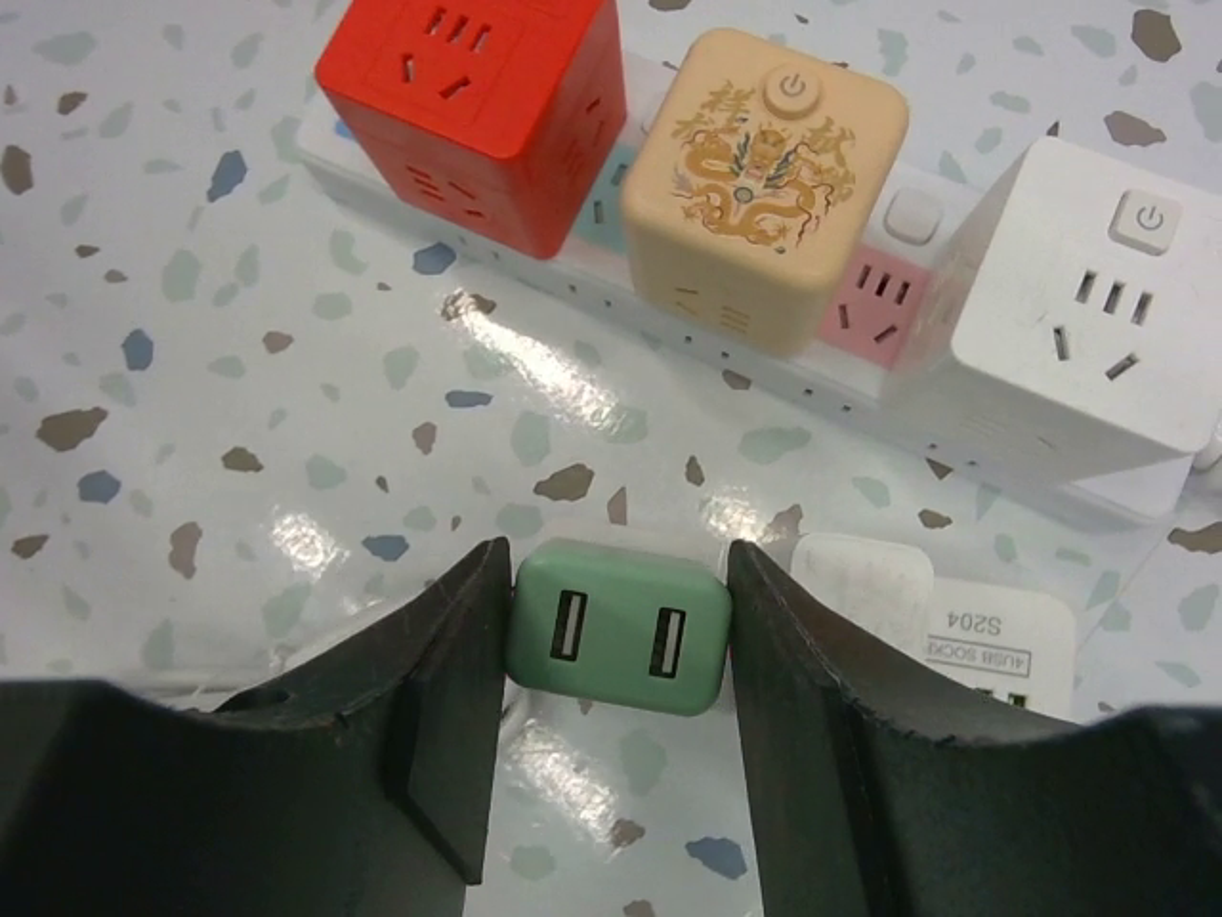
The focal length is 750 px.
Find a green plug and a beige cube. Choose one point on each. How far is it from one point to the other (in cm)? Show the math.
Green plug: at (615, 654), depth ≈ 12.9 cm
Beige cube: at (764, 172), depth ≈ 17.3 cm
Difference in the image plane ≈ 10.6 cm
Depth difference = 17.3 - 12.9 = 4.4 cm
Distance = √(difference in the image plane² + depth difference²) = √(10.6² + 4.4²) = 11.5 cm
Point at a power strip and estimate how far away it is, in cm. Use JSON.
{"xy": [863, 316], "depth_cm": 22.7}
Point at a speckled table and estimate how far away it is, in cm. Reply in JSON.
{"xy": [230, 383], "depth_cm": 26.9}
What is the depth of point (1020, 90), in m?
0.266
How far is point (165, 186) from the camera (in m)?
0.281
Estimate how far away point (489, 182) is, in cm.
19.3
